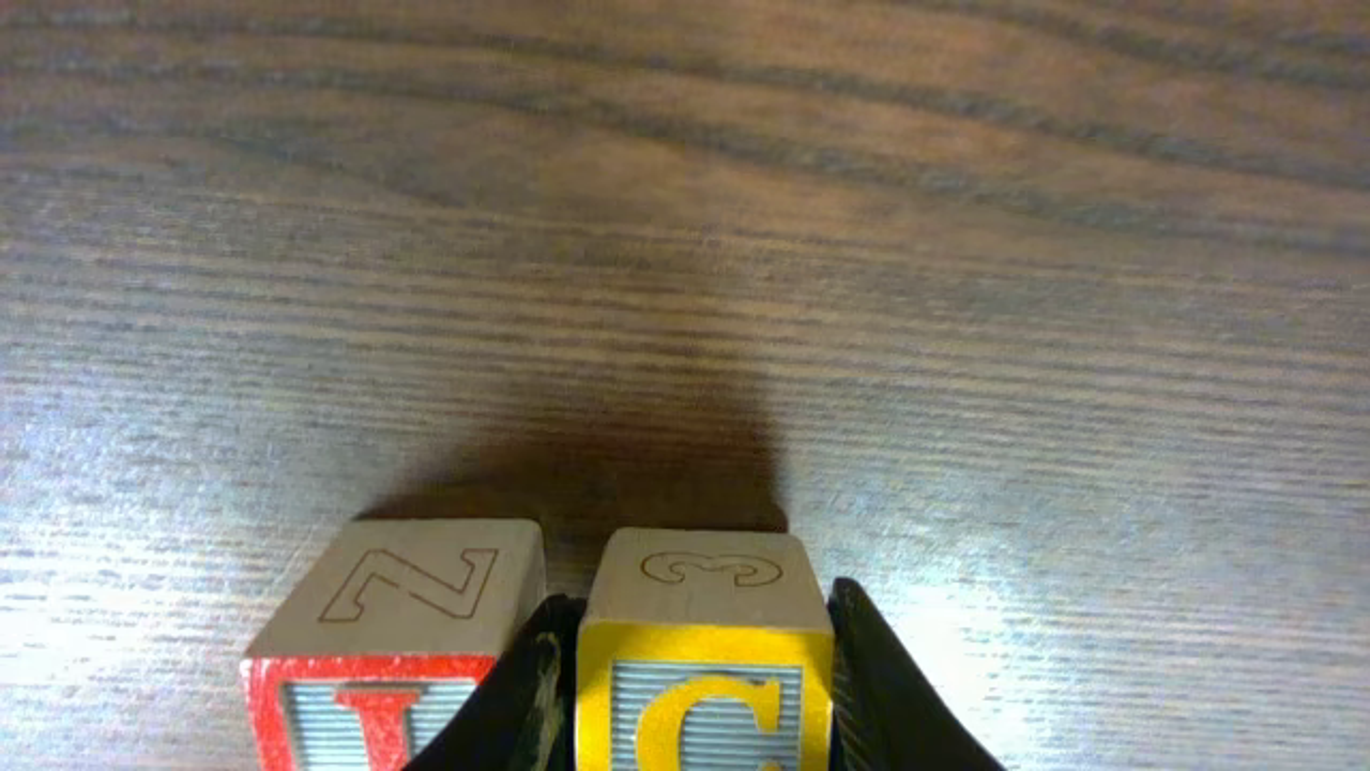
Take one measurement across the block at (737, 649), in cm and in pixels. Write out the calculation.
True size ≈ 2.8 cm
Endpoints: (579, 649), (831, 649)
Size in pixels = 831 − 579 = 252 px
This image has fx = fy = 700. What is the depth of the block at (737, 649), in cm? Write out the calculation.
Depth = focal length × true size ÷ size in pixels = 700 × 2.8 ÷ 252 = 7.8 cm
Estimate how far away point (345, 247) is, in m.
0.093
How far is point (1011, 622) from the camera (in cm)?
11.8
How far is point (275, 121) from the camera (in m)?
0.088
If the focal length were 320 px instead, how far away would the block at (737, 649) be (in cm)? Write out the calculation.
Depth = focal length × true size ÷ size in pixels = 320 × 2.8 ÷ 252 = 3.6 cm
